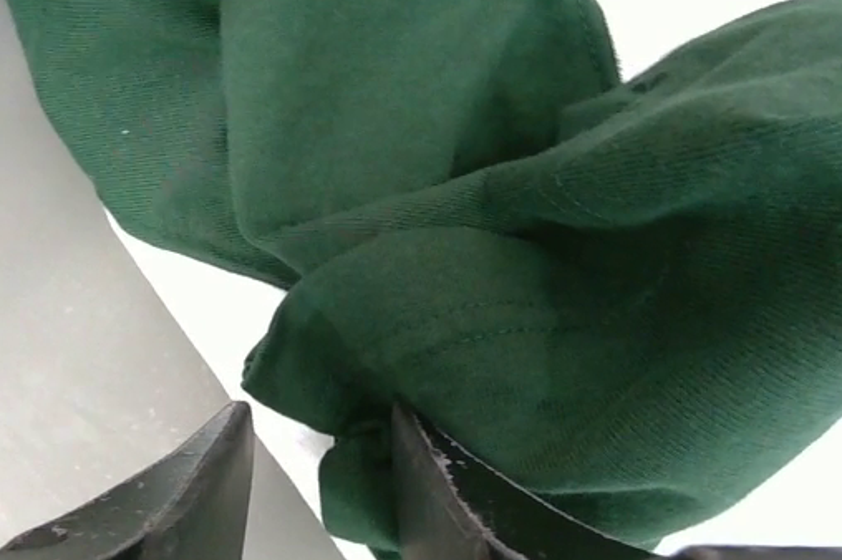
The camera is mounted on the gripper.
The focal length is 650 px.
Q: Splitting the image down the middle and listing items per half, on which half's list, right or left, does the dark green garment seen at (605, 277) not appear? Format: JSON
A: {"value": "left"}
Q: To move the dark green garment seen at (605, 277) toward the middle of the image, do I slide it left or right? Format: JSON
A: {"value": "left"}
